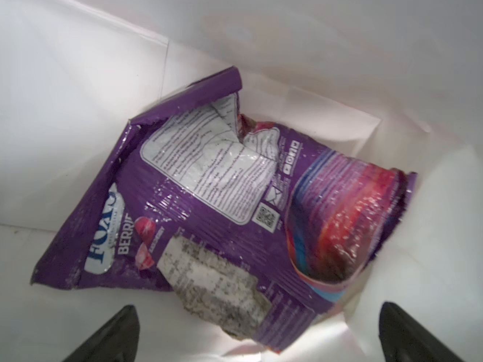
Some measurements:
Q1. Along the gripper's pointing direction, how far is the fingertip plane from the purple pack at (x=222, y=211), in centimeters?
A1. 4.5 cm

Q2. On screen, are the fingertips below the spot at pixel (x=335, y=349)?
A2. No

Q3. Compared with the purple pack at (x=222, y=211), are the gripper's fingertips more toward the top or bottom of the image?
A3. Bottom

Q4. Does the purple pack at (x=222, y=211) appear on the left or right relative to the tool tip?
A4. Left

